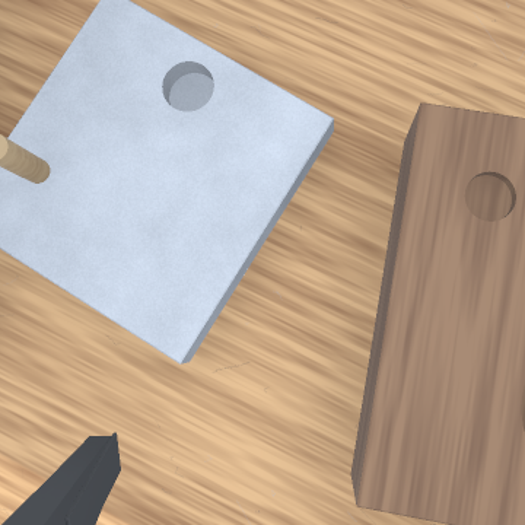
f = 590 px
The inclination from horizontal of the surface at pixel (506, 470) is 0°.
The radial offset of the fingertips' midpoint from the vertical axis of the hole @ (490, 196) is 3.0 inches.
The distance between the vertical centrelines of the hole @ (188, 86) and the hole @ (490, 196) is 4.2 inches.
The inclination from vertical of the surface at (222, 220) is 90°.
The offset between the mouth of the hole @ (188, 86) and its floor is 0.4 inches.
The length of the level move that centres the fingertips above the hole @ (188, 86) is 4.8 inches.
